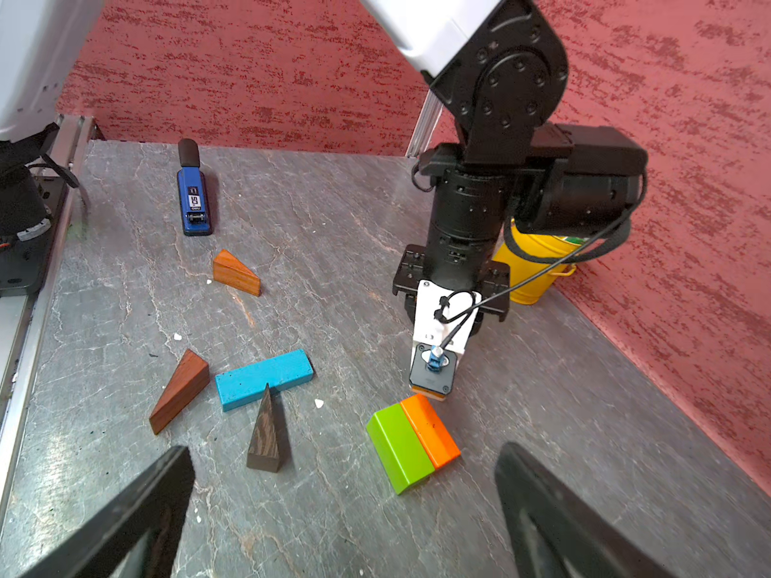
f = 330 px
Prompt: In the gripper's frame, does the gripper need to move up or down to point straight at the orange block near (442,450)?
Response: Down

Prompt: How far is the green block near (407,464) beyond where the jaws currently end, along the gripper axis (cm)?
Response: Approx. 11.9 centimeters

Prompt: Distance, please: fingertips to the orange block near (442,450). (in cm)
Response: Approx. 23.0 centimeters

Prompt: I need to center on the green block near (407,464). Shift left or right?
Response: Right

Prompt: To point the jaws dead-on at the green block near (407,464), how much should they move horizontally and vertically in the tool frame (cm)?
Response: Right 5.6 centimeters, down 16.2 centimeters

